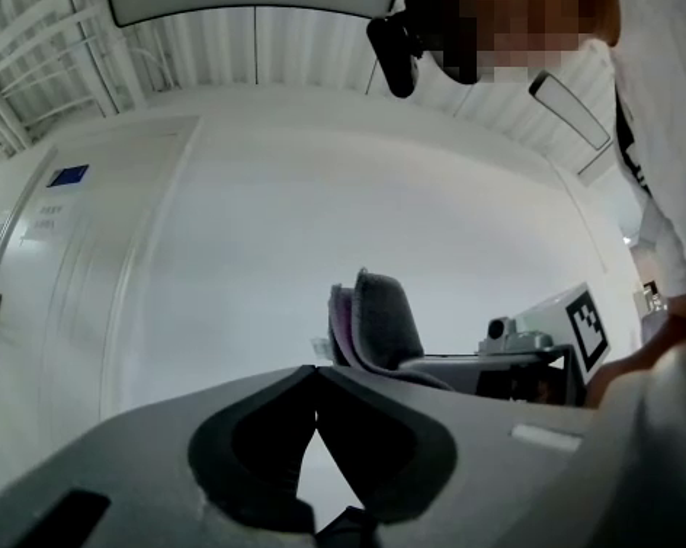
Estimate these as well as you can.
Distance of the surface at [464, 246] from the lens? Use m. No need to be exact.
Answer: approximately 0.87 meters
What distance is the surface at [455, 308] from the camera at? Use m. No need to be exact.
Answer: approximately 0.74 meters
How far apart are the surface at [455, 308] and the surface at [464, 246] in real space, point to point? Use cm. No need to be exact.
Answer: approximately 29 centimeters
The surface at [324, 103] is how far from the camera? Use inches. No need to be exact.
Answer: approximately 42 inches
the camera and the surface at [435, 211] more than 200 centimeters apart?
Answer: no
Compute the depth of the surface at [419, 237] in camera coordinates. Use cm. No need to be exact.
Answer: approximately 82 centimeters
